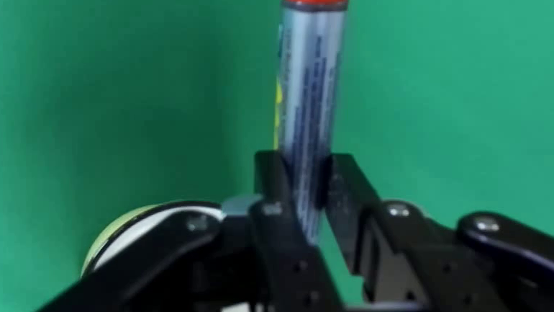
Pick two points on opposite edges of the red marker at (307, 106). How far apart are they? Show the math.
Real size ≈ 1.7 cm
Edges: (276, 103), (333, 110)
Size in the image = √((333 - 276)² + (110 - 103)²) = 57 px
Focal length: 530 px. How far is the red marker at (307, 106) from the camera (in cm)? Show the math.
Depth = focal length · real size / size in the image = 530 · 1.7 / 57 = 15.8 cm
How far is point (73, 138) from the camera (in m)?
0.294
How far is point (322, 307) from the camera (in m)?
0.087
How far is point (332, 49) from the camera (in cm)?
14.9
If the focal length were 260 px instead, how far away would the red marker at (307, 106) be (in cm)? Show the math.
Depth = focal length · real size / size in the image = 260 · 1.7 / 57 = 7.8 cm
